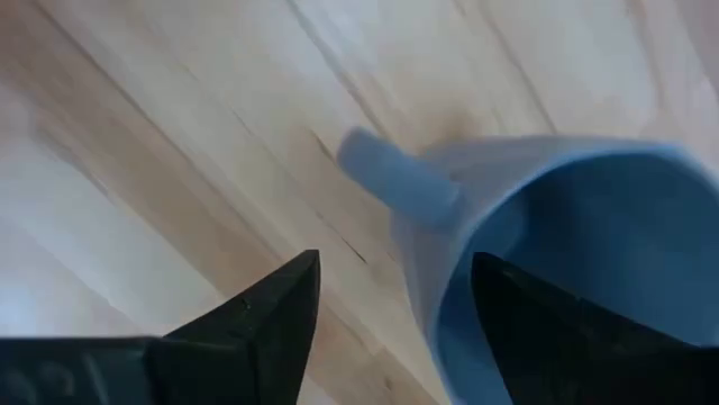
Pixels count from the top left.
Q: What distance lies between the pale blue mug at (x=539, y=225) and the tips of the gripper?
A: ~10.1 centimetres
